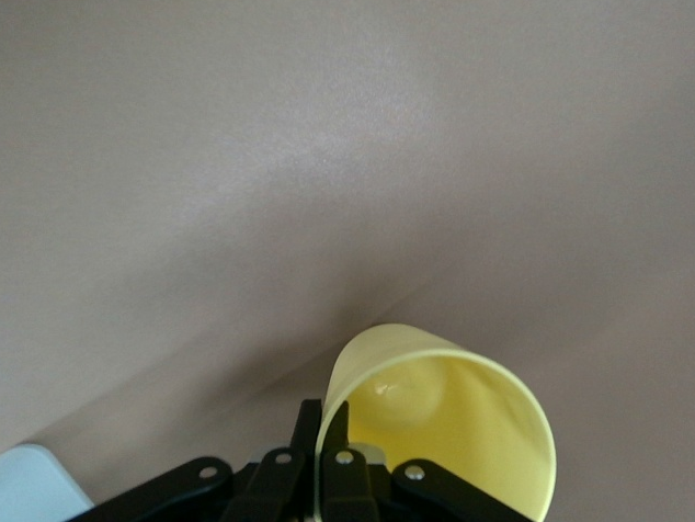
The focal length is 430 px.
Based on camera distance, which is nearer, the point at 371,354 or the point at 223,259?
the point at 371,354

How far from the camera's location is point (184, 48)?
0.192m

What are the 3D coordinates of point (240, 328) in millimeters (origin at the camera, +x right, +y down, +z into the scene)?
(-53, 33, 211)

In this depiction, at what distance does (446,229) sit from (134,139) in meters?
0.154

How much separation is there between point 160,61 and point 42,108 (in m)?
0.056

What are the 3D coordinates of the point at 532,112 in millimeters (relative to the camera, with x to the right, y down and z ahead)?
(92, -74, 210)

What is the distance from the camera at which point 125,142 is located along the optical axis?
0.195 meters

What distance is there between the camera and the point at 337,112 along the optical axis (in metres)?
0.202

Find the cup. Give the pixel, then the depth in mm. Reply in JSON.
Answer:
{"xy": [468, 430], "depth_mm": 184}

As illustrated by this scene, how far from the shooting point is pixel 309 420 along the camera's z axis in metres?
0.144

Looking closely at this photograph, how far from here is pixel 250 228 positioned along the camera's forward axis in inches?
8.07

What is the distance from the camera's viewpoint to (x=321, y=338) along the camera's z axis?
0.705 ft

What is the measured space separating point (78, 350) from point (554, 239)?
9.63 inches

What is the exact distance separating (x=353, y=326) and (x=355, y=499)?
12.5cm

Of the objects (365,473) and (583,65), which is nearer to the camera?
(365,473)

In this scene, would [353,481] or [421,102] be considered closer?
[353,481]

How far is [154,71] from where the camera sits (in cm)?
19.2

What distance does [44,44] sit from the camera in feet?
0.613
